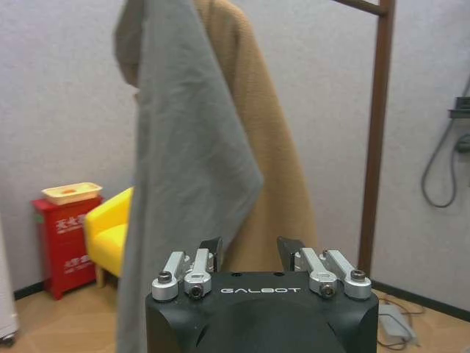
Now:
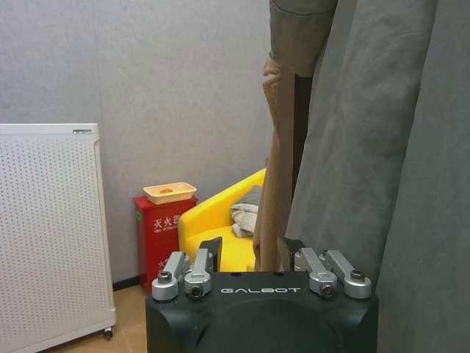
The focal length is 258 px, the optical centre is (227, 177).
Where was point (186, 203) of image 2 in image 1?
[91, 202]
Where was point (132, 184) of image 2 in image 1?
[29, 186]
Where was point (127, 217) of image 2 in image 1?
[23, 221]
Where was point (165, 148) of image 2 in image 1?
[65, 147]
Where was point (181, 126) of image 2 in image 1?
[81, 124]
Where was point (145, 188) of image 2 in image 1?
[44, 190]
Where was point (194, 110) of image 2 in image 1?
[96, 108]
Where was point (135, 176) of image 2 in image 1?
[31, 178]
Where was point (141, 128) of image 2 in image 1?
[34, 126]
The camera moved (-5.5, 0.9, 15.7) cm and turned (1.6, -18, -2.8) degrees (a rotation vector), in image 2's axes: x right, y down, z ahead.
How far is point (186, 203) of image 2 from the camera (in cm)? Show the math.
Same point in image 1: (91, 202)
Lens distortion: small
With the camera's turn undone = (91, 202) rotated by (-1.6, 18, 2.8) degrees = (181, 202)
Parallax in x = 181 - 186 = -5 px, too small to triangulate
Depth by eye: about 144.6 cm
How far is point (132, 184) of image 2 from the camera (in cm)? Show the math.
Same point in image 1: (29, 186)
Lens distortion: small
With the camera's turn undone = (29, 186) rotated by (-1.6, 18, 2.8) degrees = (135, 185)
Parallax in x = 135 - 132 = 3 px, too small to triangulate
Depth by eye: about 143.8 cm
